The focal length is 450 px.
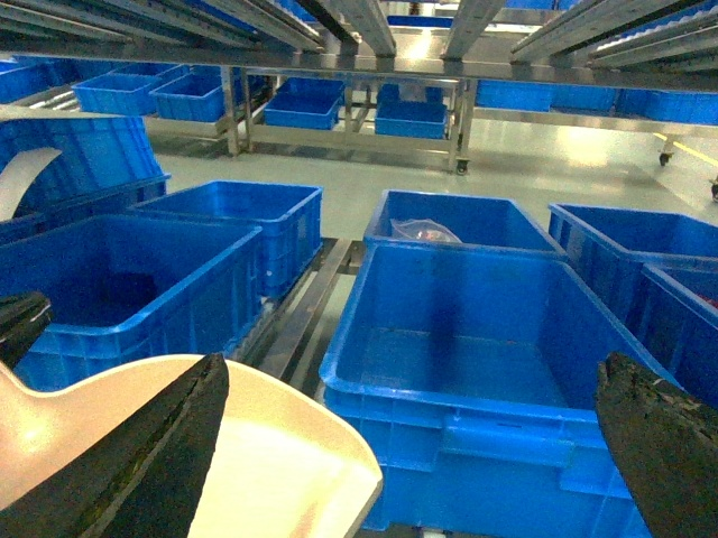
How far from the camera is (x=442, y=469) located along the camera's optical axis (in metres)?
0.391

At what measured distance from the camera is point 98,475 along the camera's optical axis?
0.208ft

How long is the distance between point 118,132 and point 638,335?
117.7 centimetres

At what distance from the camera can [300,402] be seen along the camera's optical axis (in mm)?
282

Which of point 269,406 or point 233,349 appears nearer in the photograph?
point 269,406

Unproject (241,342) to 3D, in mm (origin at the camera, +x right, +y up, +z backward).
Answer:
(-204, -103, -748)

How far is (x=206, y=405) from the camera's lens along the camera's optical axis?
91 mm

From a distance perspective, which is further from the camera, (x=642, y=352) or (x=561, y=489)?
(x=642, y=352)

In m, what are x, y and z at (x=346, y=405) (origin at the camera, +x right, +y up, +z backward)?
(-0.015, -0.105, -0.379)

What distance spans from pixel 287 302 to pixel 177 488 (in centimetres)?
83.9

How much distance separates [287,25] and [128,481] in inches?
32.73

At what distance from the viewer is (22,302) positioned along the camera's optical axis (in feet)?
0.938

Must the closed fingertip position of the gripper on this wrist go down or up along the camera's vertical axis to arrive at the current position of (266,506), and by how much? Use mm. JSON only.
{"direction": "down", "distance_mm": 109}

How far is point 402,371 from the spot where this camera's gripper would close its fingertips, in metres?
0.612

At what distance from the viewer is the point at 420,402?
366mm

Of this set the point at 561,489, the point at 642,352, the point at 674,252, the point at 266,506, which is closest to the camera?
the point at 266,506

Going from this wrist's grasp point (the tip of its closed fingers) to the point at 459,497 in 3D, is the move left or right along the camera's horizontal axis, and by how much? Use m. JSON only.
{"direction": "right", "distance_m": 0.077}

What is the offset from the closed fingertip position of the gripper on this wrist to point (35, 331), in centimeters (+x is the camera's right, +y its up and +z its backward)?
(-21.5, -0.9, -17.9)

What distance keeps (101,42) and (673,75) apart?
125.4cm

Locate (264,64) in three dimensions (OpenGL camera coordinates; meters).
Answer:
(-0.214, 0.465, -0.954)

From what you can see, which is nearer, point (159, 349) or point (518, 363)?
point (159, 349)

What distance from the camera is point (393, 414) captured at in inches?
14.71

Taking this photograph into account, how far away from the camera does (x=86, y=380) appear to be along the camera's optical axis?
0.884 ft

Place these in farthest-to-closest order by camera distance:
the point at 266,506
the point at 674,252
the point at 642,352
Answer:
the point at 674,252
the point at 642,352
the point at 266,506

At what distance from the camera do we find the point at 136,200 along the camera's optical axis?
43.29 inches

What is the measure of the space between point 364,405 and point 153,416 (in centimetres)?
30.9

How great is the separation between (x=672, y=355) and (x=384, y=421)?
1.651 ft
